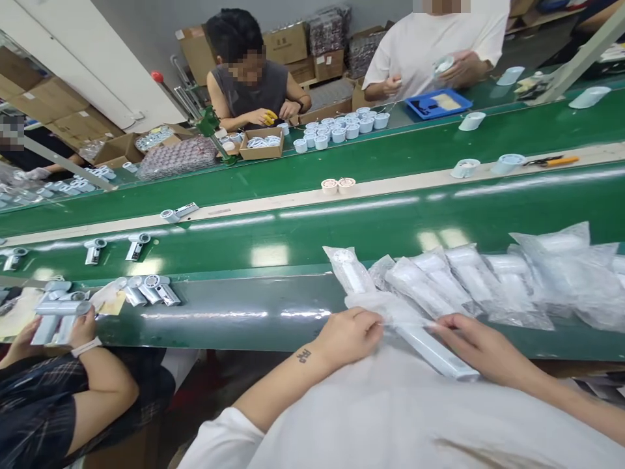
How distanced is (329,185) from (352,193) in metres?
0.094

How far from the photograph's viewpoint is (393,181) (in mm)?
786

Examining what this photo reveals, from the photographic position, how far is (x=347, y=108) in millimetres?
1705

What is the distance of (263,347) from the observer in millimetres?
537

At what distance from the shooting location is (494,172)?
791 millimetres

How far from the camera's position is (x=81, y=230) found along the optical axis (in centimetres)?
87.2

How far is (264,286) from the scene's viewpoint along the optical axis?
2.046ft

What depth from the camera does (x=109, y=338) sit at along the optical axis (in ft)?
1.929

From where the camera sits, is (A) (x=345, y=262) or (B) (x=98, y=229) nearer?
(A) (x=345, y=262)

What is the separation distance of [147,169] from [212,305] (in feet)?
3.377

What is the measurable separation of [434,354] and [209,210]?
2.810 ft

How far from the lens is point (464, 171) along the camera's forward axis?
0.760m

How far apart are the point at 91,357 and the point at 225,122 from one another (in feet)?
4.763

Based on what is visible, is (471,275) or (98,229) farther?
(98,229)

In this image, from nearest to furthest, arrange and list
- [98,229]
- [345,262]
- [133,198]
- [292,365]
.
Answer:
[292,365] → [345,262] → [98,229] → [133,198]

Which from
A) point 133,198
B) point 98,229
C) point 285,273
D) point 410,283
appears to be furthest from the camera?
point 133,198

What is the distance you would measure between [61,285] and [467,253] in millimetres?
1434

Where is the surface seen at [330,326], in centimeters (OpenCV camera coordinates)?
(2.7, 19.6, 33.9)

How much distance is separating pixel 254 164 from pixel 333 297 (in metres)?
0.838

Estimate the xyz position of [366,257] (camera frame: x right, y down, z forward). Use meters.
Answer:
(0.171, 0.100, 0.725)

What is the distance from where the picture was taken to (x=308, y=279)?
62.9 centimetres

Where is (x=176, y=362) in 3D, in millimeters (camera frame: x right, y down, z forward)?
(-513, 647, 684)

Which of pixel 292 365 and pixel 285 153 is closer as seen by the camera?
pixel 292 365
